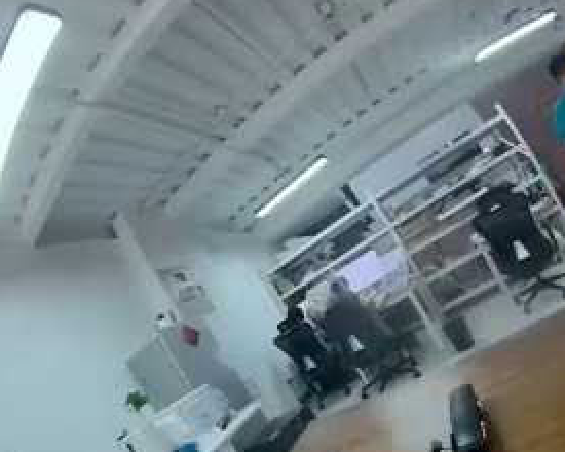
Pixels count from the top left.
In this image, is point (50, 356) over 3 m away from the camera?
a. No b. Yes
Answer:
a. No
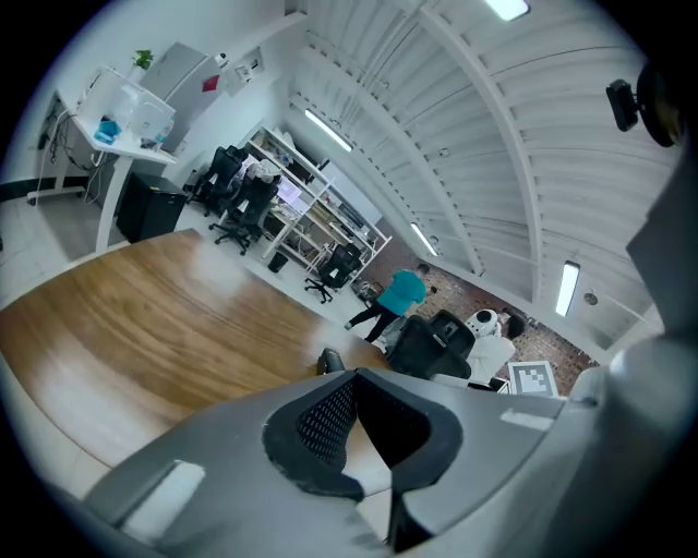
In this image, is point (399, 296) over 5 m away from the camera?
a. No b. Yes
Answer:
a. No
